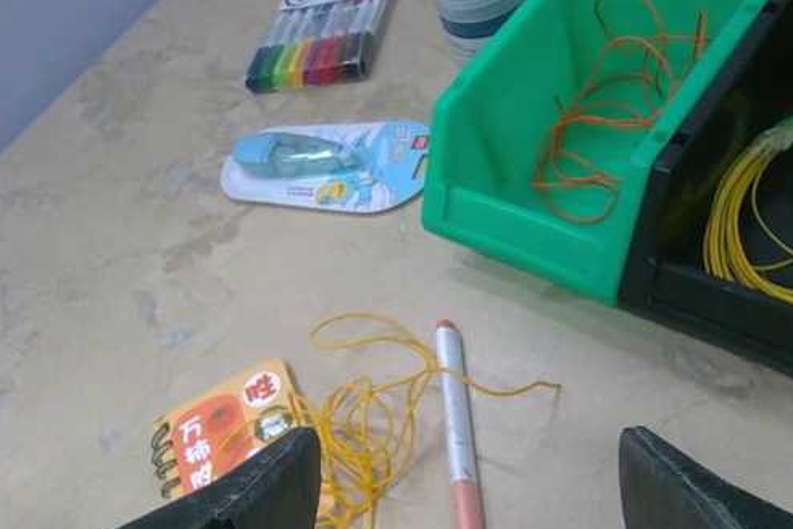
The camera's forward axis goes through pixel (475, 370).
Suppose the camera sits at the origin with axes x right, y down, z forward. Where, in millimeters, is the small orange notebook?
[-143, 36, 373]

